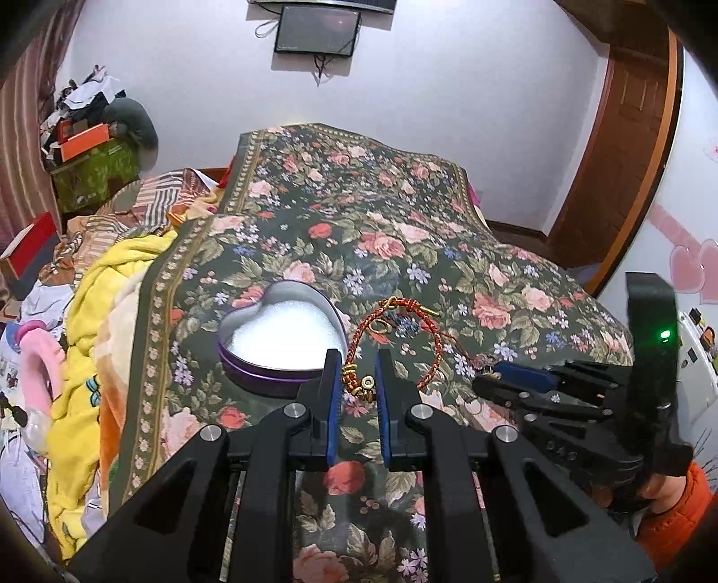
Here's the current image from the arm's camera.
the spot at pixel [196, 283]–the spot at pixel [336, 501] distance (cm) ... 24
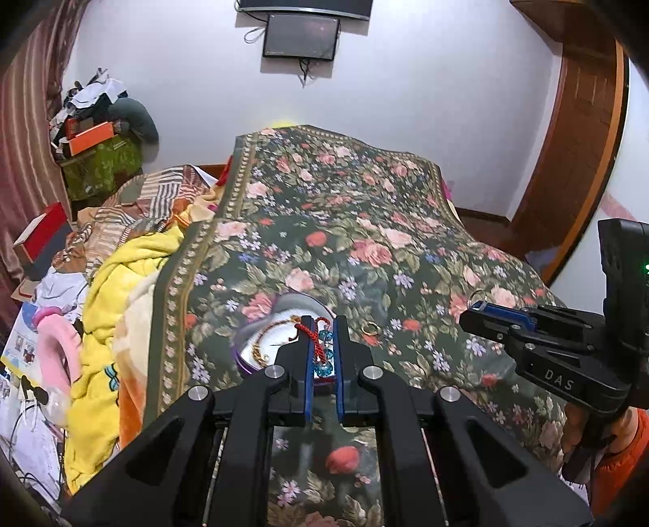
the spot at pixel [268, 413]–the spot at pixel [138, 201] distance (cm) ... 102
